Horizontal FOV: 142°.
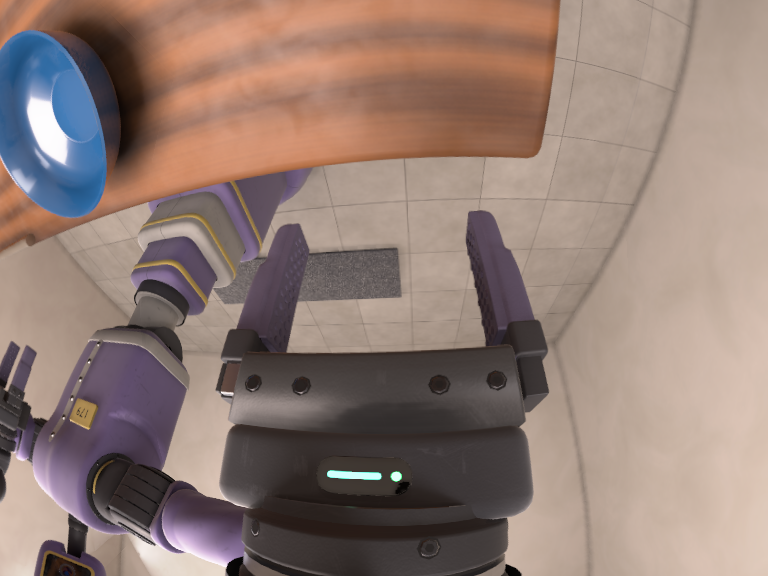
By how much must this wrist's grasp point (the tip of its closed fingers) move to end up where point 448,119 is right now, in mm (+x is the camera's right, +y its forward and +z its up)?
(43, 57, 89)

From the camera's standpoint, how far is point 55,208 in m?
0.161

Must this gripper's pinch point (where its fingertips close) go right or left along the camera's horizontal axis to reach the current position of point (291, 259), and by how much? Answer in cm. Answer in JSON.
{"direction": "left", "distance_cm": 3.5}

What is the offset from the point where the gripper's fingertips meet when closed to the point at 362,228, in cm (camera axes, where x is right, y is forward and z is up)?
(-9.3, 119.7, 23.3)

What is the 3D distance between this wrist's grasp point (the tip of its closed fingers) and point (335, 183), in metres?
1.100

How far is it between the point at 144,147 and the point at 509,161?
1.143 metres

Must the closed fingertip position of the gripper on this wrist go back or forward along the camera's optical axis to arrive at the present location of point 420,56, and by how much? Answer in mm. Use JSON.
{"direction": "forward", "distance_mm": 24}

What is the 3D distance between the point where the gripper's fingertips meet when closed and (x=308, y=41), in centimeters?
13.4

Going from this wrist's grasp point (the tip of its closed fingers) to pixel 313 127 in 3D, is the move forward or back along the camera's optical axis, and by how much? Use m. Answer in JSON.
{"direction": "forward", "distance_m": 0.063}

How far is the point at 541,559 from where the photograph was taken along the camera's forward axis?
3.948 ft

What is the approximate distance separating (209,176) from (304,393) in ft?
0.745

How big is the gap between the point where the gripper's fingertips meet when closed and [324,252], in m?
1.335

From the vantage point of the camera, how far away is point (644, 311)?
3.616 ft

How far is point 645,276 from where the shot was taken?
1.090m

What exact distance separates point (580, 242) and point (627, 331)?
0.528 meters

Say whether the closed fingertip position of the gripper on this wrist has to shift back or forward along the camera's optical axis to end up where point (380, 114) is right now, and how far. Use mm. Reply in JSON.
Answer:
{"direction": "forward", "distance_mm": 56}

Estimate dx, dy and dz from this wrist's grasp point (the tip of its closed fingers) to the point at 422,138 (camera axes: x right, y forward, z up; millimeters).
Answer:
(27, 70, 80)

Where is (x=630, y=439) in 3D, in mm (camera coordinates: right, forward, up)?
(1259, 1100, -774)

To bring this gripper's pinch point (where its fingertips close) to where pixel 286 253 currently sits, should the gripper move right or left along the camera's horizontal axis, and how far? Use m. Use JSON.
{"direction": "left", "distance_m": 0.037}

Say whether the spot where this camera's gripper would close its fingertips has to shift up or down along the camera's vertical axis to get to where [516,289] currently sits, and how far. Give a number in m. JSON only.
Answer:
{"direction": "down", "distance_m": 0.025}
